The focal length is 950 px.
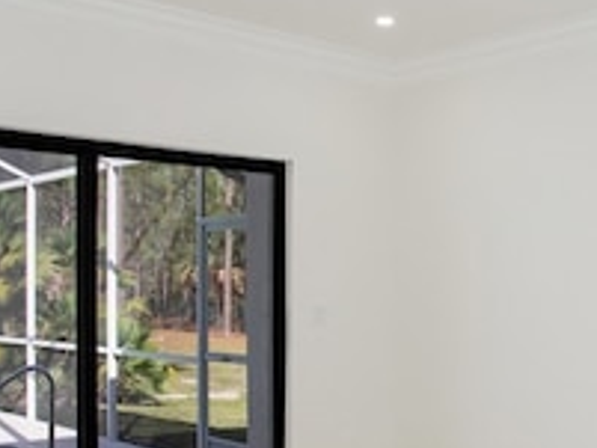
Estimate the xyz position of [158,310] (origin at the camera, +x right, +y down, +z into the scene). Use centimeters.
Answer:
(-76, 50, 565)

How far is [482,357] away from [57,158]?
2.66 meters

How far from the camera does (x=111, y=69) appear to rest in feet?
17.6

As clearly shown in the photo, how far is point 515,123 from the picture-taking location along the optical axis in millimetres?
5637

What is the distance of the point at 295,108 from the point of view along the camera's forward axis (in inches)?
238

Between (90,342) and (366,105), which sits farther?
(366,105)

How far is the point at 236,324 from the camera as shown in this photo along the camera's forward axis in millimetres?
5982

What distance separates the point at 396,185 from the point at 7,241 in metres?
2.47

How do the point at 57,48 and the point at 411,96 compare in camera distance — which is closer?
the point at 57,48

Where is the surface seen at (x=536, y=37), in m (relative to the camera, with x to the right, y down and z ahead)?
(1.40, -1.11, 5.49)

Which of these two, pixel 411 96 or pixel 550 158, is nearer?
pixel 550 158

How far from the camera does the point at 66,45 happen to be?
17.2ft

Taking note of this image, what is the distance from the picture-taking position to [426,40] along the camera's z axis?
584cm

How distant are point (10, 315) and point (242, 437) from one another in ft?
5.26

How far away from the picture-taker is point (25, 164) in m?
5.27

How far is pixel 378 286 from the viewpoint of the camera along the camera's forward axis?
635cm

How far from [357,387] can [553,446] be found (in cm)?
144

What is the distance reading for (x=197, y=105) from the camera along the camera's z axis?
18.6ft

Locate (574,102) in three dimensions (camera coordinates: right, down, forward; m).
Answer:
(1.58, -0.70, 5.28)

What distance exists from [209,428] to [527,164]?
2520mm

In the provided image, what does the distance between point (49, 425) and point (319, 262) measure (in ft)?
5.97
